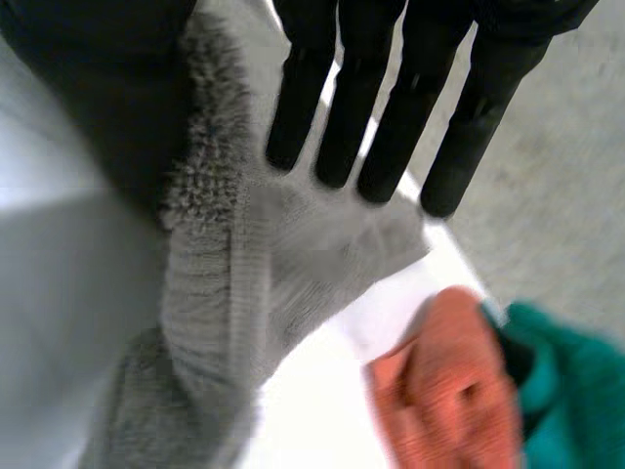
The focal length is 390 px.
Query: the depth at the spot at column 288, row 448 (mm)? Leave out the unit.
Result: 171
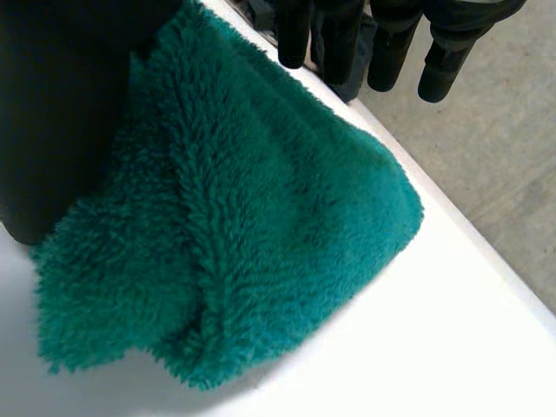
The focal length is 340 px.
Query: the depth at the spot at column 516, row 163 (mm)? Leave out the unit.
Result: 593
